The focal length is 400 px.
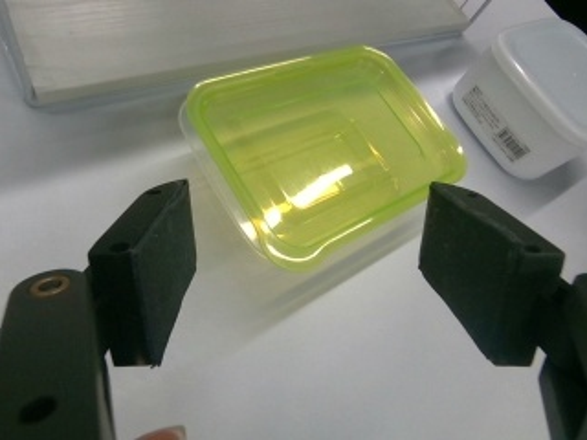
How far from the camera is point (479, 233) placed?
0.09m

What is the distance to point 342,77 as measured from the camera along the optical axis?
265mm

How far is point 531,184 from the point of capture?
0.34 m

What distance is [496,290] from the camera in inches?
3.22

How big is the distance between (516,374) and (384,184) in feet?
0.48

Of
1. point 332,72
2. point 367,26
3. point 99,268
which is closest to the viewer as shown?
point 99,268

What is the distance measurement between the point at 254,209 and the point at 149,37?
15.0 centimetres

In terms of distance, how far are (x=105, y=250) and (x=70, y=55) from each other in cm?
20.3

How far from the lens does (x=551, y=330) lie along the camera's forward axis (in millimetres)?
75

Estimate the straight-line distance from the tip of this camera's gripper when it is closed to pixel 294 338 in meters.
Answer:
0.12

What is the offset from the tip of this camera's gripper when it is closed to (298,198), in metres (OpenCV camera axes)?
(0.001, -0.008, 0.138)

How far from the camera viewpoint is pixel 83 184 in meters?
0.21

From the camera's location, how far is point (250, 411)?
0.617ft

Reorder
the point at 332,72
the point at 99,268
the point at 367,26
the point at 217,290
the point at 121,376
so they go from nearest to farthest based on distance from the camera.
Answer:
the point at 99,268 < the point at 121,376 < the point at 217,290 < the point at 332,72 < the point at 367,26

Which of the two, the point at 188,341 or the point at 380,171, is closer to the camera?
the point at 188,341

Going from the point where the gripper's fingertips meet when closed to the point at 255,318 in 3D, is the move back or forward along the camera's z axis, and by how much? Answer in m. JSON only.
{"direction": "forward", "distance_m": 0.101}

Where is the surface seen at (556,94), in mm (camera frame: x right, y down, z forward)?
(187, -89, 286)

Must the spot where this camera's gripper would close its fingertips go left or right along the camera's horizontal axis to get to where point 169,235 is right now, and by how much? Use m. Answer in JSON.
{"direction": "left", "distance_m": 0.030}

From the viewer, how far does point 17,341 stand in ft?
0.19

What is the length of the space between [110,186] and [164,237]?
0.15 meters

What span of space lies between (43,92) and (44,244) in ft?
0.28

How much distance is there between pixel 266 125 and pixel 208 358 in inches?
5.75

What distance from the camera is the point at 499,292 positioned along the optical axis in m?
0.08

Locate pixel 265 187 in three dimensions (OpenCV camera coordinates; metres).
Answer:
(-0.017, -0.019, 0.241)

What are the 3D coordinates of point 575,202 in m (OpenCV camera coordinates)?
(0.245, -0.015, 0.351)

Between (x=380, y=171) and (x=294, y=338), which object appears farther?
(x=380, y=171)

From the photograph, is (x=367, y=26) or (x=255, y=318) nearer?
(x=255, y=318)
